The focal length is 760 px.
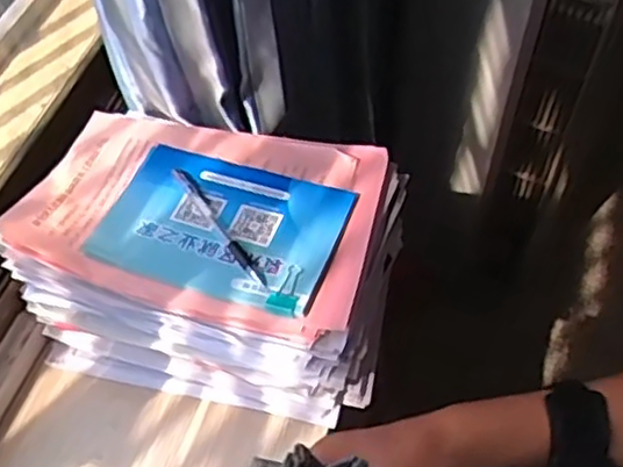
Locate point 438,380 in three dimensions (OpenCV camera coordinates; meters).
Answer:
(0.336, 0.388, 2.002)

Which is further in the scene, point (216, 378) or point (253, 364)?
point (216, 378)

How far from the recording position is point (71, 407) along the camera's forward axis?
0.758 metres

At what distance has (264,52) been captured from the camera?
2.615ft

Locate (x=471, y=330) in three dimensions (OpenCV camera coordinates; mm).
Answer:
(424, 257, 2011)

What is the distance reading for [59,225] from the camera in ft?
2.320

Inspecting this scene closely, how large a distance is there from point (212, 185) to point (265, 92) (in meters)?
0.155

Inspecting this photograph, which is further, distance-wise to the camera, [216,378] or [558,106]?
[558,106]

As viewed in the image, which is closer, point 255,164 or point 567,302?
point 255,164

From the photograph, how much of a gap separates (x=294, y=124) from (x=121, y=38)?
29.3 cm

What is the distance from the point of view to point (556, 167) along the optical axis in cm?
134.5

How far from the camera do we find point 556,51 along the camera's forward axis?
1130mm

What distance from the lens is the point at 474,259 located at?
1962 mm

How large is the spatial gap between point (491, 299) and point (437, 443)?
157.5 centimetres

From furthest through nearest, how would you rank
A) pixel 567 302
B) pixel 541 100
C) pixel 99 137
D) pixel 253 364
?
pixel 567 302 → pixel 541 100 → pixel 99 137 → pixel 253 364

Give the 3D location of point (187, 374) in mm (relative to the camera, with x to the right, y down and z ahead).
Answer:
(-119, 136, 736)

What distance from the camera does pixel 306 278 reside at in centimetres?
66.5

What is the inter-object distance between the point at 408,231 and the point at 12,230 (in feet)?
4.443

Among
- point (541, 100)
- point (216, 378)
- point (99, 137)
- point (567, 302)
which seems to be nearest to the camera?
point (216, 378)

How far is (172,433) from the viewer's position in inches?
28.67

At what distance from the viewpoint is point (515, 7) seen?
1197 mm

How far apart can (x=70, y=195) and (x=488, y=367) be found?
1502mm

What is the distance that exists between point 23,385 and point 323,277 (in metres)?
0.324
